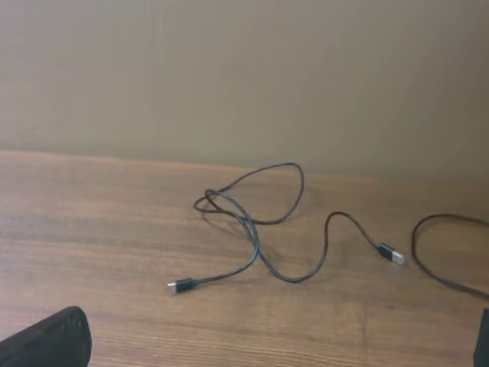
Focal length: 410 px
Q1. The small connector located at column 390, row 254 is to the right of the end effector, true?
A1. Yes

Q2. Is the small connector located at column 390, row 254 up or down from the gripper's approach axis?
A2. down

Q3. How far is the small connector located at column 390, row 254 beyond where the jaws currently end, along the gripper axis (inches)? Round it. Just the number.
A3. 12

